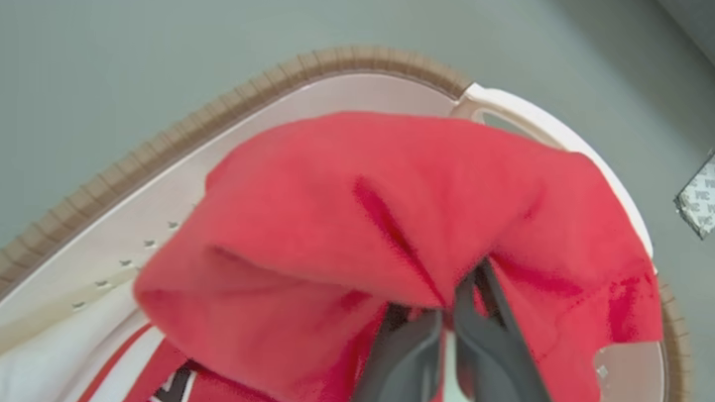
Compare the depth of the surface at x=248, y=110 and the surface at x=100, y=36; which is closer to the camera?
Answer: surface at x=248, y=110
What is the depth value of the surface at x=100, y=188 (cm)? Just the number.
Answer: 18.6
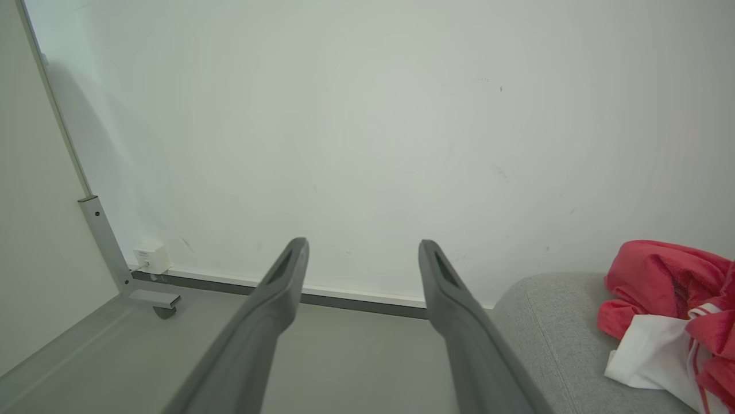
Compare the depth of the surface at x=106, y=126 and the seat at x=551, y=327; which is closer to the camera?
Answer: seat at x=551, y=327
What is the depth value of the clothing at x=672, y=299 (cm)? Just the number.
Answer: 25.1
